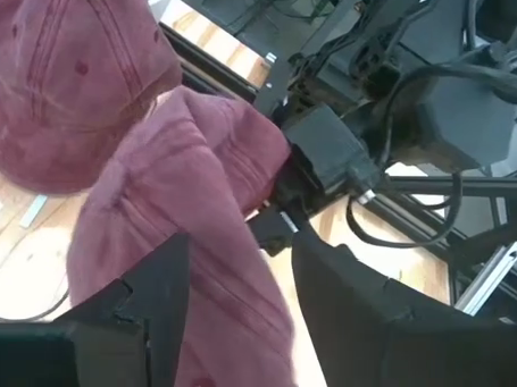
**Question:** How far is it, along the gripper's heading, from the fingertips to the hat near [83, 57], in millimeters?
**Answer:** The hat near [83, 57] is 194mm ahead.

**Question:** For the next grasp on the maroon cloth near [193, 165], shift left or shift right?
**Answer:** The answer is left.

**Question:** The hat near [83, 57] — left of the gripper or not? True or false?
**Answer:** true

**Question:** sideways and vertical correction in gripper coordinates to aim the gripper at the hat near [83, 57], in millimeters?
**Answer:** It's 106mm to the left and 53mm up.

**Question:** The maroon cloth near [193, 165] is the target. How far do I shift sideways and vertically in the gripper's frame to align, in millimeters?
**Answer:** Go 15mm to the left and 23mm up.

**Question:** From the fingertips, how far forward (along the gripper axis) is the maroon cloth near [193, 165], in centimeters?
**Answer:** That'd be 1.1cm.

